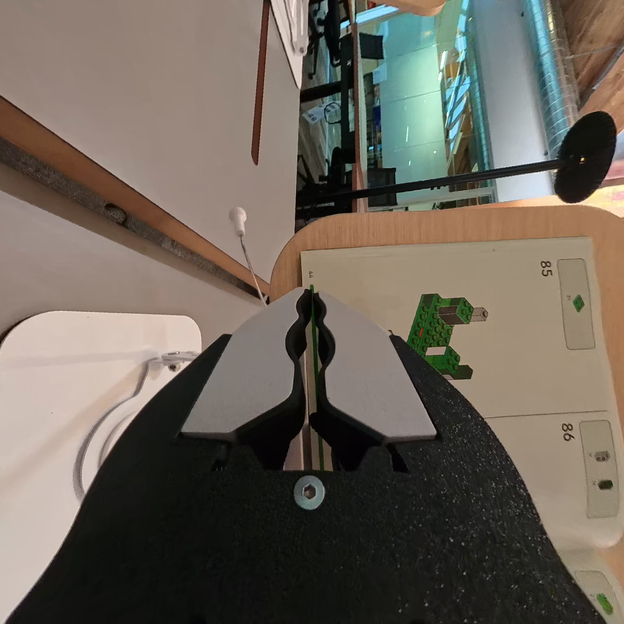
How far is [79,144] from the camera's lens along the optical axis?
0.495ft

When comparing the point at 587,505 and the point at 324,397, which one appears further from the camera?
the point at 587,505

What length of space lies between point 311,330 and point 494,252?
117 millimetres

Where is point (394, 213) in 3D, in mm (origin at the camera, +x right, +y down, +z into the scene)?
(50, -60, 158)

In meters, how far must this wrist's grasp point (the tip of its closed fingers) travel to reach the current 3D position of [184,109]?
0.225

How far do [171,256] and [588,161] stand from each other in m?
1.947

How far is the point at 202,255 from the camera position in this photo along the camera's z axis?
292 mm

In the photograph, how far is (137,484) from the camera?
5.4 centimetres

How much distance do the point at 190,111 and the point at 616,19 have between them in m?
5.329

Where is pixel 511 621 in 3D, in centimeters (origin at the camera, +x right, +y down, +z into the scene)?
(2.8, 4.3, 3.6)

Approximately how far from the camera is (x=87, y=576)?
4.0 cm

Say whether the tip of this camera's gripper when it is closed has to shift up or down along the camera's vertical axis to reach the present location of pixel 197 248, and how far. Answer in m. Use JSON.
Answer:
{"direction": "up", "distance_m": 0.056}

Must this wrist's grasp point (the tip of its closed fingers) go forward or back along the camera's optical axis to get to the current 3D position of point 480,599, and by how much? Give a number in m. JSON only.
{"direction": "back", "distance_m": 0.105}

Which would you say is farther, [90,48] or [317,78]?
[317,78]

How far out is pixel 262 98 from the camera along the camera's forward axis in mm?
391

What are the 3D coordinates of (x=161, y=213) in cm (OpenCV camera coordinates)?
(-12.2, -8.0, 21.1)

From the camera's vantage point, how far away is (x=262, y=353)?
86 millimetres

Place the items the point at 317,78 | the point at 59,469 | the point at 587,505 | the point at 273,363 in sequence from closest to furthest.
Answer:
the point at 273,363, the point at 587,505, the point at 59,469, the point at 317,78

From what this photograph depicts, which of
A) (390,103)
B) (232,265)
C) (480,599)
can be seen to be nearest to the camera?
(480,599)

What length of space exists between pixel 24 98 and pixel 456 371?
263 millimetres

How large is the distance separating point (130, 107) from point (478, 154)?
513.9cm

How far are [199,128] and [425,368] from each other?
0.298 m

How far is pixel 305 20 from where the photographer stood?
56.7 cm

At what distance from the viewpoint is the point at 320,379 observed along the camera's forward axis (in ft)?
0.255

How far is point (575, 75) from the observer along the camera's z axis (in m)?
3.479

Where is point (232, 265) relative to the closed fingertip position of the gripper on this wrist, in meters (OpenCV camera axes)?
(-0.097, -0.047, 0.177)

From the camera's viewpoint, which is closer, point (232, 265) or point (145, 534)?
point (145, 534)
